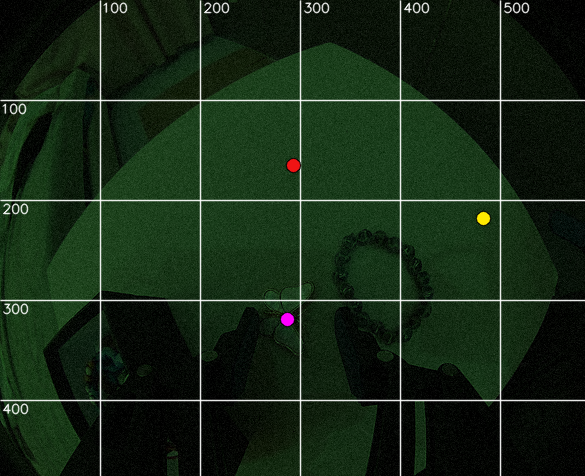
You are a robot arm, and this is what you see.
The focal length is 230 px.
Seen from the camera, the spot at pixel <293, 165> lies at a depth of 14.6 cm.
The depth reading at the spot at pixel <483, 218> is 12.7 cm.
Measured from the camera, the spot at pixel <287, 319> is 12.4 cm away.
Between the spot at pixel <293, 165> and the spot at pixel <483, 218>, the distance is 15.1 cm.
